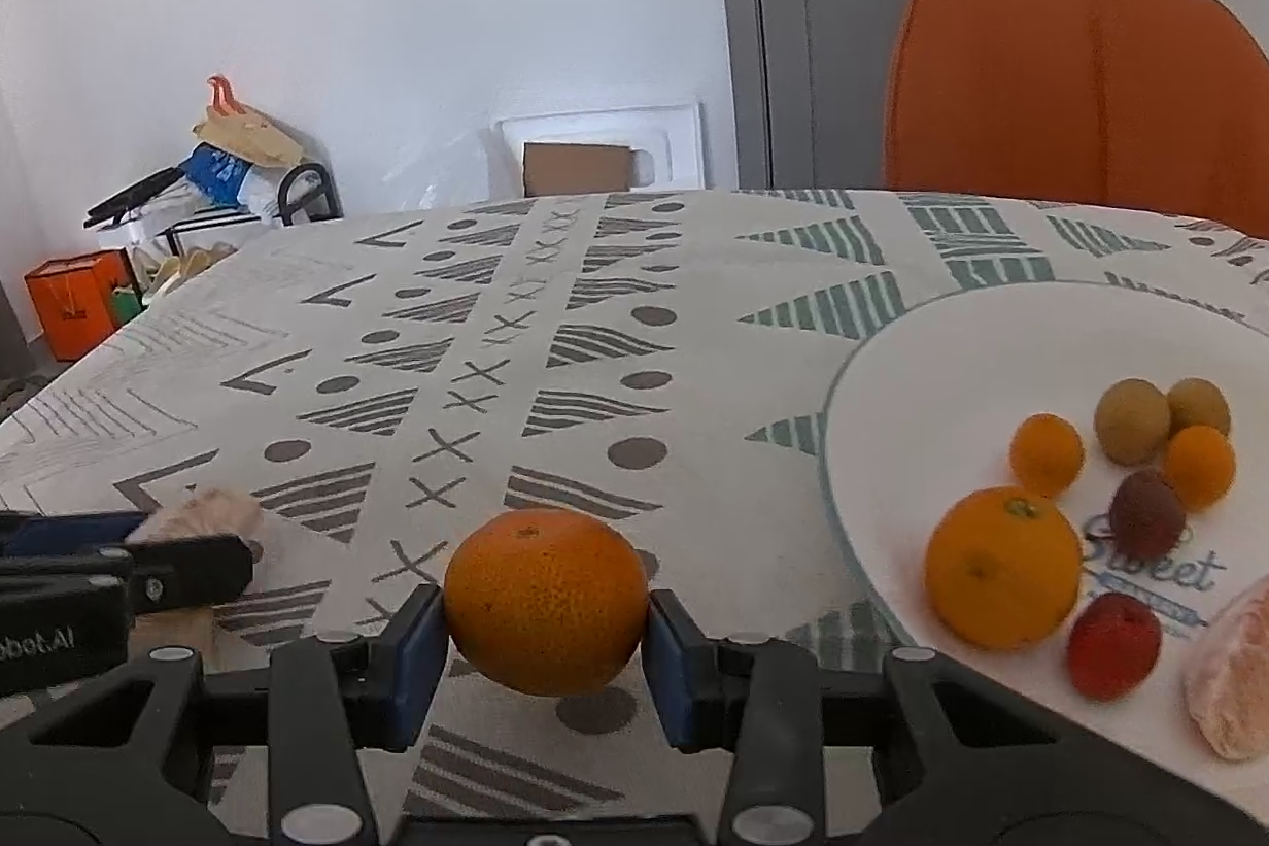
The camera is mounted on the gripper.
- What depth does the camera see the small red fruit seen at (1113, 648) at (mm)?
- 127mm
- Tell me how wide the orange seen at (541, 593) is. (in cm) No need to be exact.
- 3cm
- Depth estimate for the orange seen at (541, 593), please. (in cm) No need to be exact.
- 12cm
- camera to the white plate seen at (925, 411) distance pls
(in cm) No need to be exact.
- 20cm
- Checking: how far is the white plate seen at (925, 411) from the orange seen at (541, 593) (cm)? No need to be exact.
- 14cm
